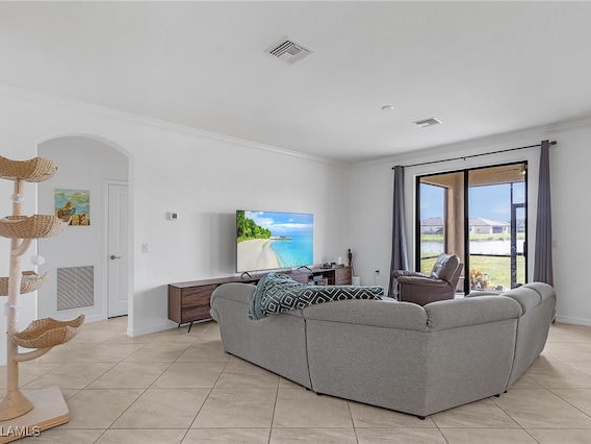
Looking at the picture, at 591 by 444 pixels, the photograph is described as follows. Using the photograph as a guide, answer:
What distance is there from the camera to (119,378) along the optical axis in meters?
3.06

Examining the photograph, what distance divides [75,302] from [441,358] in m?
4.76

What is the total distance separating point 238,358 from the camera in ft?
11.5

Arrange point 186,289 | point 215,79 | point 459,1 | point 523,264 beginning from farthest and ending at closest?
1. point 523,264
2. point 186,289
3. point 215,79
4. point 459,1

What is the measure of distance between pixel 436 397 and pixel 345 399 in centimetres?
64

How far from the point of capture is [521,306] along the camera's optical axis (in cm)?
256

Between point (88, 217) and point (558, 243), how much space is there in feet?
21.2

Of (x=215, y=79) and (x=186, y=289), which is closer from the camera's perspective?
(x=215, y=79)

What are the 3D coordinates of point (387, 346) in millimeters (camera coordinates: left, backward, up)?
(-607, -2321, -819)

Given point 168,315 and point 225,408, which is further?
point 168,315

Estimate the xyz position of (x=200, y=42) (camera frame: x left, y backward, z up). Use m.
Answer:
(0.70, -2.63, 1.33)

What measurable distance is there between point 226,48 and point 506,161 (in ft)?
14.7

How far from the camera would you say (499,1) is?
2.16 meters

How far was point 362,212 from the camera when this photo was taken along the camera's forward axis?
711 cm

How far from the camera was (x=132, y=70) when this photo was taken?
3.10 m

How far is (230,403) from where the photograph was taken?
102 inches

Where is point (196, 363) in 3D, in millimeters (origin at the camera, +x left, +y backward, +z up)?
(947, -3398, -1346)

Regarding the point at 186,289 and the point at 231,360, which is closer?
the point at 231,360

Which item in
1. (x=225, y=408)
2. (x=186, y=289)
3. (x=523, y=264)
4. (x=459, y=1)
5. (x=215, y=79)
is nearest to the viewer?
(x=459, y=1)

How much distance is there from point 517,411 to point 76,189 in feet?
17.9

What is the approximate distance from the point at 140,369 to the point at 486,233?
5077 millimetres

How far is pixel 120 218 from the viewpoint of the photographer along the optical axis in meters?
5.29

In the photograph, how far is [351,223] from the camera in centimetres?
731
